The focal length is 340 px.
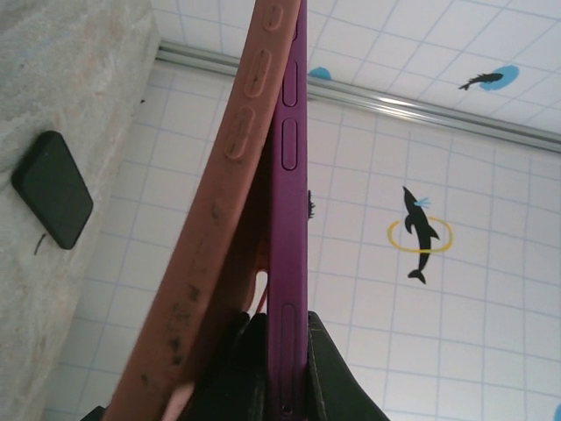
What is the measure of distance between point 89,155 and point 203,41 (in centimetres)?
33.4

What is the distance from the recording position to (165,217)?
2.013 ft

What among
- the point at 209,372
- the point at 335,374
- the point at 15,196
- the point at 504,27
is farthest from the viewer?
the point at 504,27

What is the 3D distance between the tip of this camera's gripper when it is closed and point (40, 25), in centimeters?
36.4

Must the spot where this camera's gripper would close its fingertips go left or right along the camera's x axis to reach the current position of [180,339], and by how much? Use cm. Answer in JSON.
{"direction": "left", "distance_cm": 2.0}

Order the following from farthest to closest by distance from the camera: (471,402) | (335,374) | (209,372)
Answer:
(471,402)
(209,372)
(335,374)

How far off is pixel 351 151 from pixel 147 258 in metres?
0.437

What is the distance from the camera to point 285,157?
0.075 meters

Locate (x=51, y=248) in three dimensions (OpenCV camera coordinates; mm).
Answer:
(-267, 43, 398)

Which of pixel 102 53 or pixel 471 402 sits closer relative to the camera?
pixel 102 53

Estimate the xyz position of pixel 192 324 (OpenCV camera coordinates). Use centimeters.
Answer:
(-1.6, 2.1, 6.4)

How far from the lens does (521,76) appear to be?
1.947 ft

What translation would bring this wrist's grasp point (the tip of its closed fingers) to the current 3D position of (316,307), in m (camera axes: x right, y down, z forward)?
(0.066, 0.138, 0.521)

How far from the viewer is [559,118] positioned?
68.3 centimetres

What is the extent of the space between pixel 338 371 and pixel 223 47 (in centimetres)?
68.9

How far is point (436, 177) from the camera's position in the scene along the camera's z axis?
2.315 ft

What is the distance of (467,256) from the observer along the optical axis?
0.677 meters

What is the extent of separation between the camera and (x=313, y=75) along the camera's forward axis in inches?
26.91

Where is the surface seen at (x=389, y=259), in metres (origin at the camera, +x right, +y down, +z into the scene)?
(0.210, 0.089, 0.654)

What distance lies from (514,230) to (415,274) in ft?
0.814

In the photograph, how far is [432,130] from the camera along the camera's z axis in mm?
728

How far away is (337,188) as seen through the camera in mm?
671

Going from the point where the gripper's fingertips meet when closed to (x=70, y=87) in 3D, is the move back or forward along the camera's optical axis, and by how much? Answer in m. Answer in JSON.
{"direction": "forward", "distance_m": 0.276}

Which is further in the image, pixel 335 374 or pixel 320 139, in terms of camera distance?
pixel 320 139

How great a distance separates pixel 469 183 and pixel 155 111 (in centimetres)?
65.0

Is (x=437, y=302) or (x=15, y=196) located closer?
(x=15, y=196)

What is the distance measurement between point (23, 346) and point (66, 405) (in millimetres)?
214
